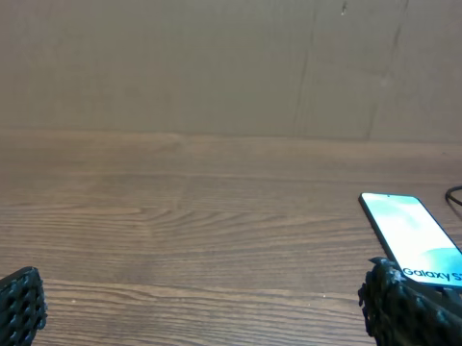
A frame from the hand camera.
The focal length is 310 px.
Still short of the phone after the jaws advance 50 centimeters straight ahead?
No.
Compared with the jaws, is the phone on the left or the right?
Right.
